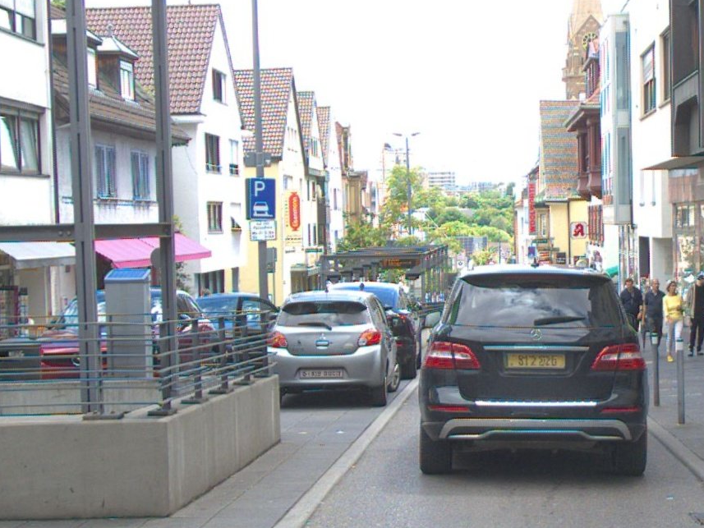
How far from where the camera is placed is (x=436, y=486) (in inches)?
410

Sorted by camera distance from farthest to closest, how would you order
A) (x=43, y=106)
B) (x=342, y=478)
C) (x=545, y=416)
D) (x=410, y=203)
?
(x=410, y=203) → (x=43, y=106) → (x=342, y=478) → (x=545, y=416)

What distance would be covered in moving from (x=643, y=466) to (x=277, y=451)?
12.5ft

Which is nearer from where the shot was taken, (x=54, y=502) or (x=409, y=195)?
(x=54, y=502)

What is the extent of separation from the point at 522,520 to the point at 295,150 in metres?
71.7

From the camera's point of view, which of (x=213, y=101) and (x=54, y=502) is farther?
(x=213, y=101)

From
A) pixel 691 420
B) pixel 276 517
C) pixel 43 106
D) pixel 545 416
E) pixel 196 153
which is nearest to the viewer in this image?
pixel 276 517

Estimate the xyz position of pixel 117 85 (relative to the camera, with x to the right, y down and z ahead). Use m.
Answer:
(-7.79, -5.71, 46.13)

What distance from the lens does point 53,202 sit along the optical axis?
3797 centimetres

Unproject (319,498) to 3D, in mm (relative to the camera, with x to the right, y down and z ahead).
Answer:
(-237, 1634, 9811)

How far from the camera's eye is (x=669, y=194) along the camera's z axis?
37.4 metres

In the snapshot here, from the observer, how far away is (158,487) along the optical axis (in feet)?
29.7

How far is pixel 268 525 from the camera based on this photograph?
8.69 meters

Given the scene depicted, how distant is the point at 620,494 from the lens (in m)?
9.98

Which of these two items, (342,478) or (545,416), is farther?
(342,478)

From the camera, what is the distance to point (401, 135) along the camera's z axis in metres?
57.6

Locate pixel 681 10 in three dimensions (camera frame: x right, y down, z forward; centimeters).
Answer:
(643, -474, 2549)

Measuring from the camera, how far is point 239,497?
32.7 feet

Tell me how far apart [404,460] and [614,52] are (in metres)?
34.4

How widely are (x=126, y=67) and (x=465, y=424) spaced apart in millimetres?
38285

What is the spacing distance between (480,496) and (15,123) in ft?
93.9

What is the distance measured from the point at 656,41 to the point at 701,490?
22.1 metres

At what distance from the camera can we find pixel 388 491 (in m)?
10.2
